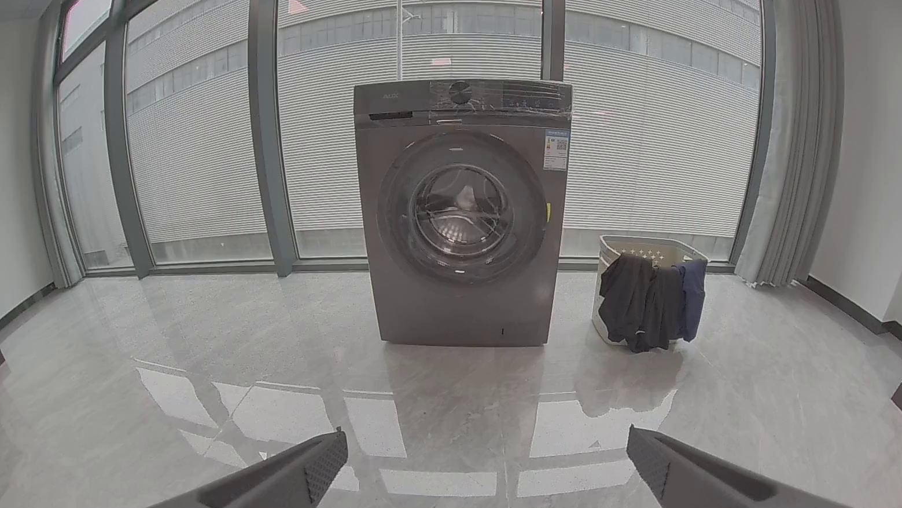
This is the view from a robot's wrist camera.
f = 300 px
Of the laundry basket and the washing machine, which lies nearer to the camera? the washing machine
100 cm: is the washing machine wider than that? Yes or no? no
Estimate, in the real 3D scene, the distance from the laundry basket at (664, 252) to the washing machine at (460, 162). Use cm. 91.2 cm
